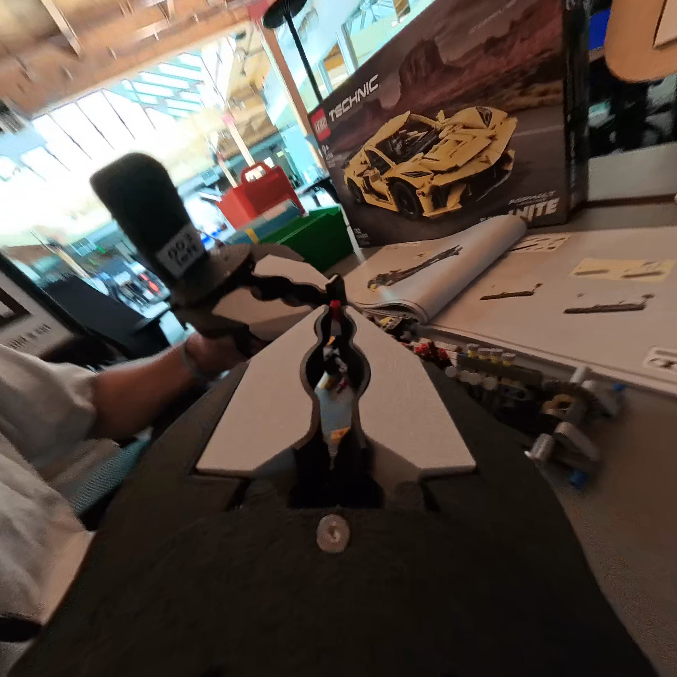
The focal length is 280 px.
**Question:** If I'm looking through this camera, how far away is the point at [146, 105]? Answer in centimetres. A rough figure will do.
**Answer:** 461 cm

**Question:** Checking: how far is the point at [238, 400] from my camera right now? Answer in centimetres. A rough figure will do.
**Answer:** 8 cm

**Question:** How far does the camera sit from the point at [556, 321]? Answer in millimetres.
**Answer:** 231 mm

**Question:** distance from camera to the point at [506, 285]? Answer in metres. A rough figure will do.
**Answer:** 0.29 m

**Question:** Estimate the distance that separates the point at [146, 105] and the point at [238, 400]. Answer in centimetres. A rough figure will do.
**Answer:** 667 cm

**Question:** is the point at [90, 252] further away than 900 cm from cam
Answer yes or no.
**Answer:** No

